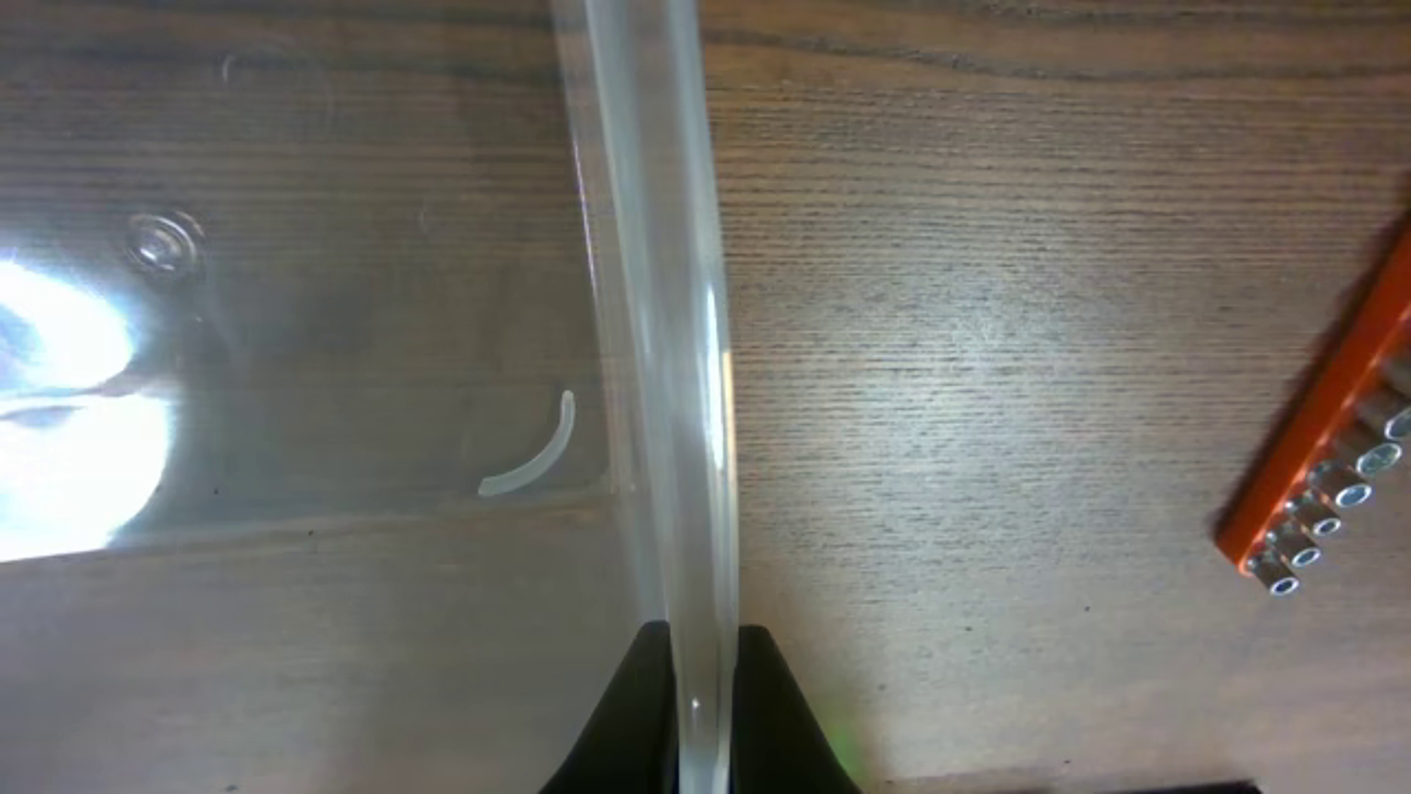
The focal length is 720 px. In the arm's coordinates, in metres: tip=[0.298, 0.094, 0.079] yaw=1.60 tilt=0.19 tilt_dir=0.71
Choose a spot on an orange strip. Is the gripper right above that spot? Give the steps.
Orange strip: pixel (1374, 340)
Where the gripper would land: (654, 335)
Error right in the picture ≈ 0.187 m
Error up in the picture ≈ -0.008 m
Picture right, in the arm's axes = (cos(yaw), sin(yaw)) = (cos(1.60), sin(1.60)) = (-0.029, 1.000)
Picture up, in the arm's axes = (-sin(yaw), cos(yaw)) = (-1.000, -0.029)
Move = error right × picture right + error up × picture up = 0.187 × (-0.029, 1.000) + (-0.008) × (-1.000, -0.029) = (0.003, 0.187) m
Target = tip + move = (0.298, 0.094) + (0.003, 0.187) = (0.301, 0.281) m
Length of the move = √(0.003² + 0.187²) = 0.187 m
Lined up (within 0.02 m)? 0.187 ≥ 0.02, so no
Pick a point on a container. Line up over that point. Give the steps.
Container: pixel (364, 267)
Where the gripper would land: (654, 335)
Error right in the picture ≈ -0.061 m
Error up in the picture ≈ 0.020 m
Picture right, in the arm's axes = (cos(yaw), sin(yaw)) = (cos(1.60), sin(1.60)) = (-0.029, 1.000)
Picture up, in the arm's axes = (-sin(yaw), cos(yaw)) = (-1.000, -0.029)
Move = error right × picture right + error up × picture up = -0.061 × (-0.029, 1.000) + 0.020 × (-1.000, -0.029) = (-0.018, -0.062) m
Target = tip + move = (0.298, 0.094) + (-0.018, -0.062) = (0.280, 0.032) m
Length of the move = √((-0.018)² + (-0.062)²) = 0.065 m
Lined up to begin with (within 0.02 m)? 0.065 ≥ 0.02, so no
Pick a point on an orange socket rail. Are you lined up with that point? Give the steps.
Orange socket rail: pixel (1262, 539)
Where the gripper would land: (654, 335)
Error right in the picture ≈ 0.187 m
Error up in the picture ≈ -0.078 m
Picture right, in the arm's axes = (cos(yaw), sin(yaw)) = (cos(1.60), sin(1.60)) = (-0.029, 1.000)
Picture up, in the arm's axes = (-sin(yaw), cos(yaw)) = (-1.000, -0.029)
Move = error right × picture right + error up × picture up = 0.187 × (-0.029, 1.000) + (-0.078) × (-1.000, -0.029) = (0.073, 0.189) m
Target = tip + move = (0.298, 0.094) + (0.073, 0.189) = (0.371, 0.283) m
Length of the move = √(0.073² + 0.189²) = 0.203 m
Lined up (within 0.02 m)? 0.203 ≥ 0.02, so no
